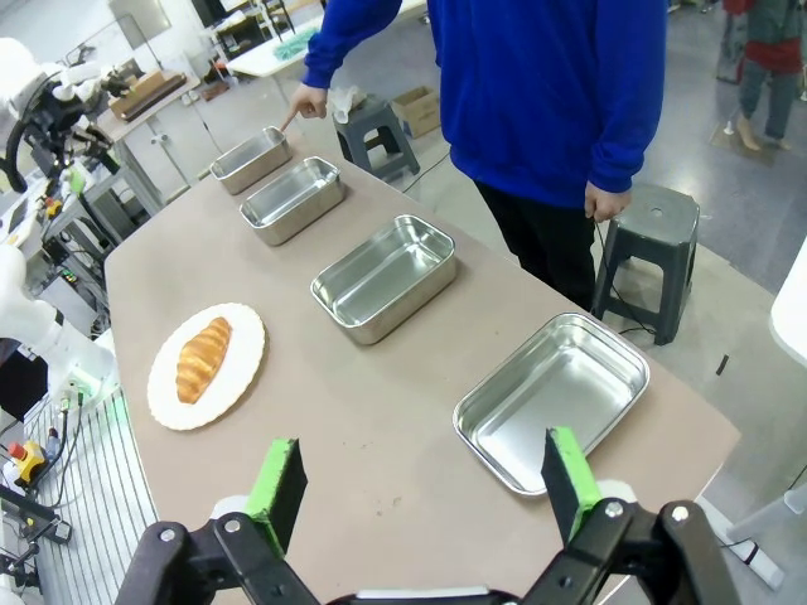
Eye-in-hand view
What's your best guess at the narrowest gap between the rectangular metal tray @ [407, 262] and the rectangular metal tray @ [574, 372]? About 15.4 centimetres
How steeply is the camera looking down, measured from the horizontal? About 47 deg
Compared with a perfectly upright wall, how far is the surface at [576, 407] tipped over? About 89 deg
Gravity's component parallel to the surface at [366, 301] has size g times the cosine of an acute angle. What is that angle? About 87 deg
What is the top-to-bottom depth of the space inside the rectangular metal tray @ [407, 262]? About 5.1 centimetres
